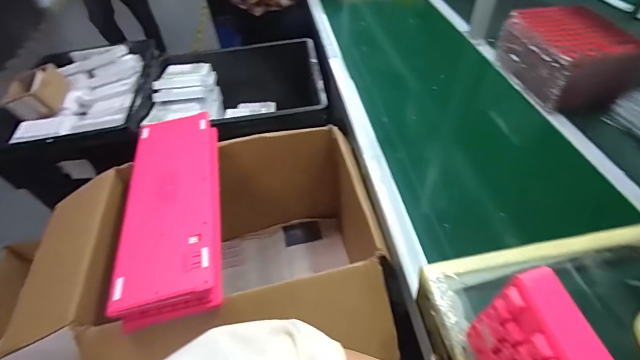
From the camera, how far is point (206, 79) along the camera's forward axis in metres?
1.146

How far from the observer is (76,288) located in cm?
54.5

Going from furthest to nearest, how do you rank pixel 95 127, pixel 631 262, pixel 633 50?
pixel 95 127
pixel 633 50
pixel 631 262

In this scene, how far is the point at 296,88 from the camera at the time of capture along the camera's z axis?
135.2 centimetres

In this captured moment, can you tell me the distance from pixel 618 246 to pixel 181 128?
779 millimetres

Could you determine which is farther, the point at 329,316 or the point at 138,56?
the point at 138,56

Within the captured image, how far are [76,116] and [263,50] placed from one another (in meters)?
0.659

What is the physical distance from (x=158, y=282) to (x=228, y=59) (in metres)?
0.940

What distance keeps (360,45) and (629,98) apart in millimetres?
2064

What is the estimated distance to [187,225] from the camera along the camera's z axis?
21.34 inches

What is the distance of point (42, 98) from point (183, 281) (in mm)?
935

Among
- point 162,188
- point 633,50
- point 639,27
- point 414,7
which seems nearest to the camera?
point 162,188

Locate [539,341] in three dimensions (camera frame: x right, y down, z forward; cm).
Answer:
(17.0, 12.5, 25.6)

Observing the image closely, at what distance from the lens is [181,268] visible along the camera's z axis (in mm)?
488

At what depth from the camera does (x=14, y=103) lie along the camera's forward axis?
0.961 metres

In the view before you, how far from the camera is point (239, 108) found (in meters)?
1.281

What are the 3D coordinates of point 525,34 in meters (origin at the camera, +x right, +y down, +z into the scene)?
(0.496, -0.350, 0.798)

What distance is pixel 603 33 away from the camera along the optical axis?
733 mm

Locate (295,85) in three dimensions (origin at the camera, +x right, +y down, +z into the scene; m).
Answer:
(-0.101, -0.385, 1.345)

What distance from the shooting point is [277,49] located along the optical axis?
1.256 meters

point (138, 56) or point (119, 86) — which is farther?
point (138, 56)

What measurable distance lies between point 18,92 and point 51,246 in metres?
0.696

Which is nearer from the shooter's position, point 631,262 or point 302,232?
point 631,262
